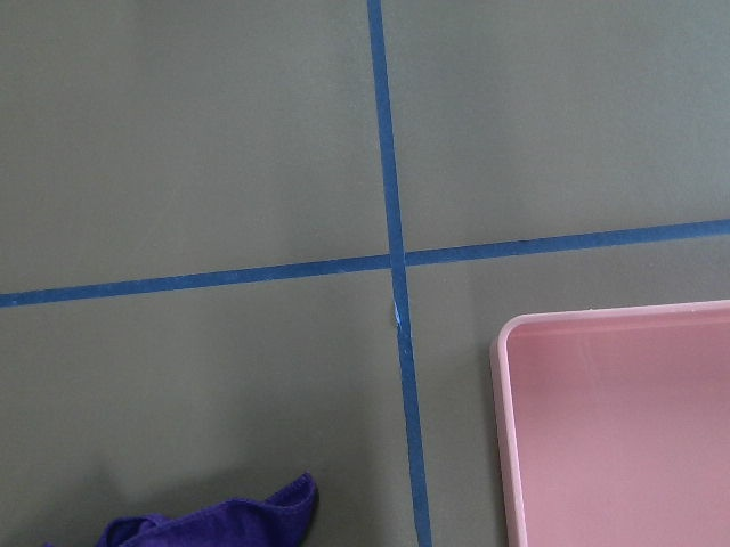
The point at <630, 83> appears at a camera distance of 37.5 cm.
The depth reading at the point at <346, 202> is 38.4 cm.
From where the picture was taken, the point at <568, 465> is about 34.5 cm away.
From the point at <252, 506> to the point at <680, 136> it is 38.5 cm.
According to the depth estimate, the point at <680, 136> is 36.7 cm from the camera.
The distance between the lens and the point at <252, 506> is 34.3 cm.
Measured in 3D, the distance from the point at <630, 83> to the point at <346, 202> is 21.9 cm.
